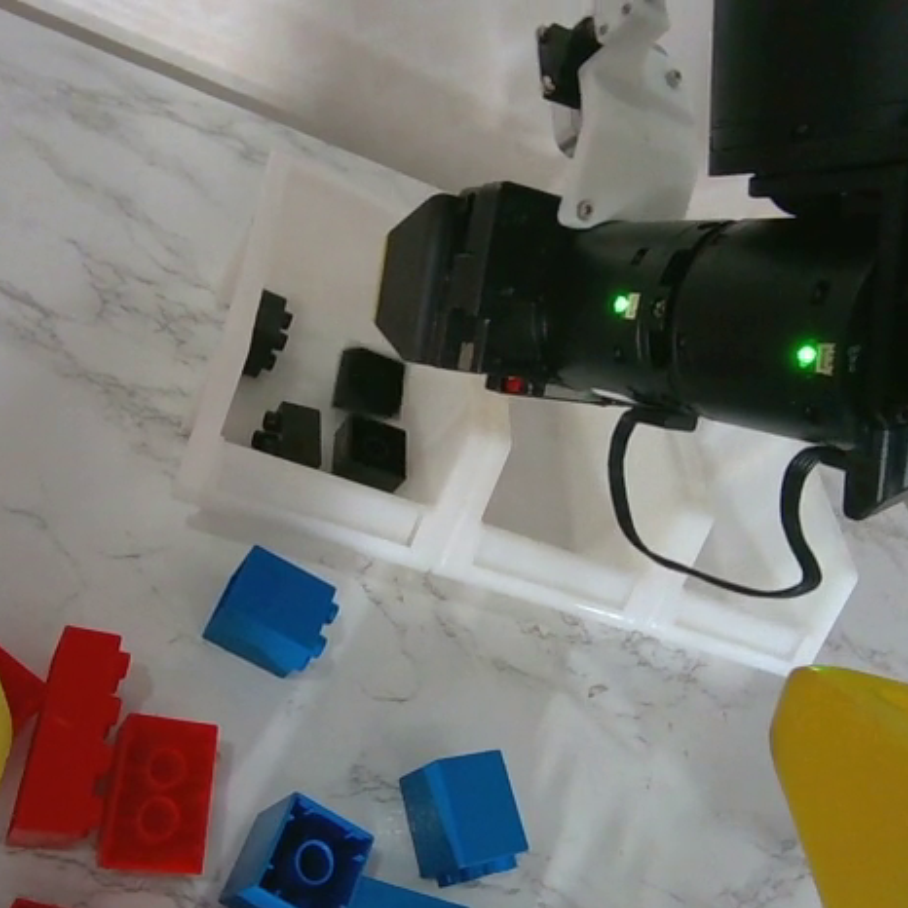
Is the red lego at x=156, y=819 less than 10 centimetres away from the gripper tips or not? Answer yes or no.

No

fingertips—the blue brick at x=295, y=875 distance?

17.7 centimetres

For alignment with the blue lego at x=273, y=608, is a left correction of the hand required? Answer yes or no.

Yes

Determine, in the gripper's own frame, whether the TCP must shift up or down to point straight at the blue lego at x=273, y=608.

Down

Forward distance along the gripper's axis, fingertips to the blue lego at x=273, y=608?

16.0 centimetres

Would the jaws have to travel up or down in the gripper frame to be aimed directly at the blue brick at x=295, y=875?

Down

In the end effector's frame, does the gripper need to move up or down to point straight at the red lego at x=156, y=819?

Down

